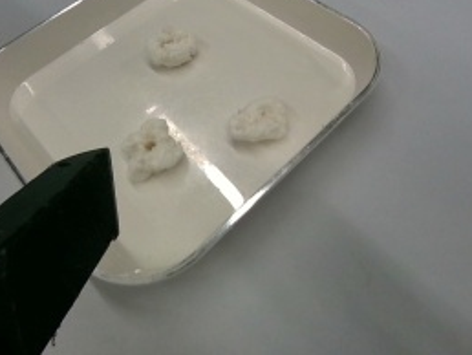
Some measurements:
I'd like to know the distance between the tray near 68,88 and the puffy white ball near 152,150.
70mm
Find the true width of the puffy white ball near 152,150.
20mm
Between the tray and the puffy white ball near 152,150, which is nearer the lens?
the puffy white ball
